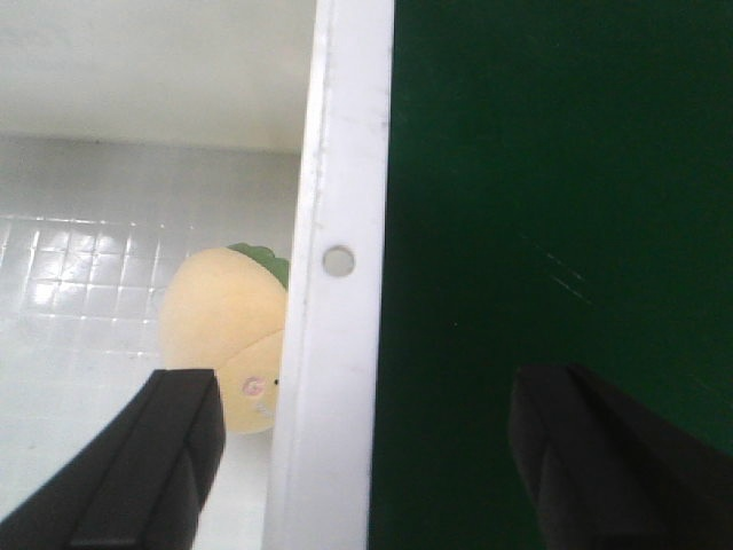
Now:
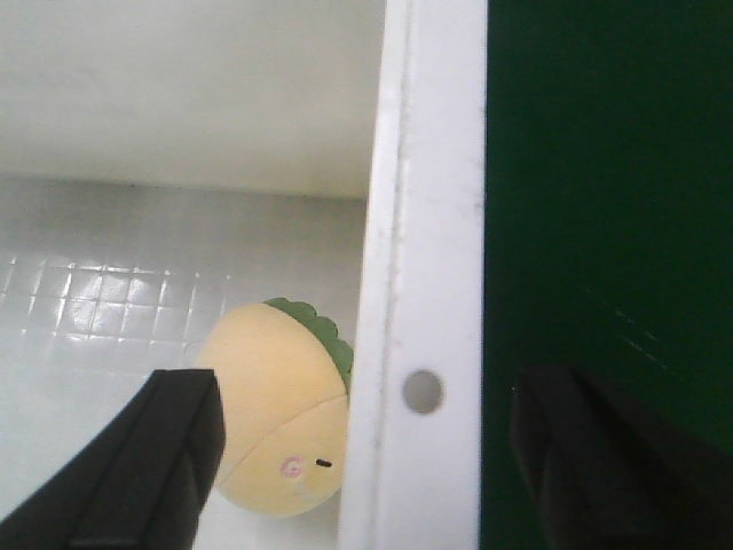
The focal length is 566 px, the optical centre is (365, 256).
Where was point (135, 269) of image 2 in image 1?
[102, 222]
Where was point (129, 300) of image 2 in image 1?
[97, 250]
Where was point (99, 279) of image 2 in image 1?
[67, 231]
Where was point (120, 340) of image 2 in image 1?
[90, 287]
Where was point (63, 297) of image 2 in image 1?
[32, 248]
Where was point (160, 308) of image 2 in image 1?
[128, 257]
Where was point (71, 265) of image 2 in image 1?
[39, 218]
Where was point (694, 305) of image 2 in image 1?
[610, 244]
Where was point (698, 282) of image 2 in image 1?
[614, 224]
